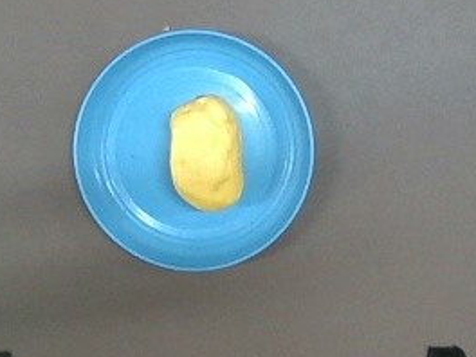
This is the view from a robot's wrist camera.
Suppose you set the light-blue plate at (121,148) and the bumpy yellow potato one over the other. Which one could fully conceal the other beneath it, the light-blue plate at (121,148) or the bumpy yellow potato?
the light-blue plate
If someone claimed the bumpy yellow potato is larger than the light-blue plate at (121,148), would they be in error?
yes
